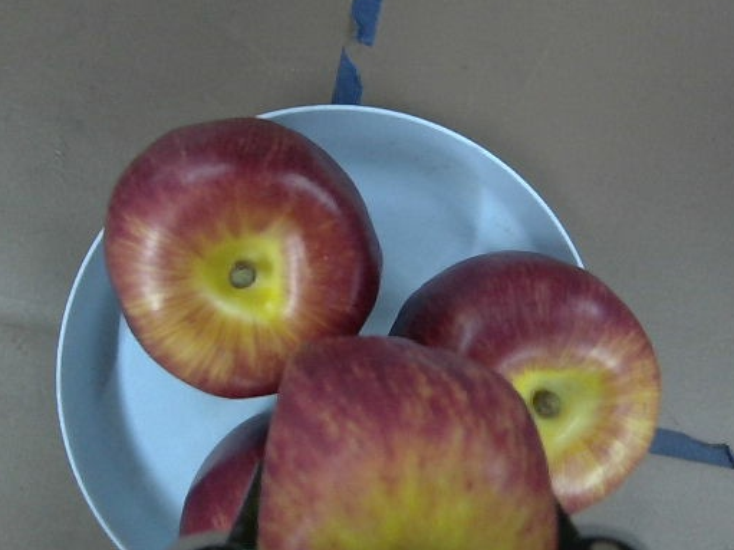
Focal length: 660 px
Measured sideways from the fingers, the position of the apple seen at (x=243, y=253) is 4 cm left.
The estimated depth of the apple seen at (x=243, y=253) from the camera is 17 cm.
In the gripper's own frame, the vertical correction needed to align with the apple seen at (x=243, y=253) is 6 cm up.
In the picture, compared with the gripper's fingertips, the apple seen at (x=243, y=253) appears higher.
